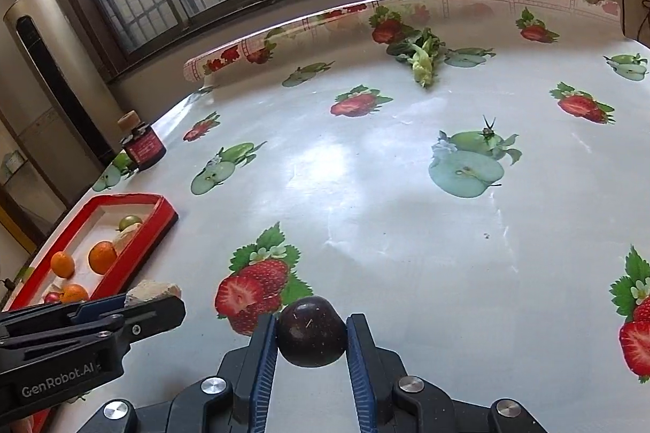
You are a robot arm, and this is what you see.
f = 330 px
how wide the smooth dark round plum is?
[1] 0.024 m
[2] 0.042 m
-> 1
Checking: how far is the smooth dark round plum from my camera right now?
[1] 0.106 m
[2] 0.153 m
[3] 0.220 m
[4] 0.074 m
-> 1
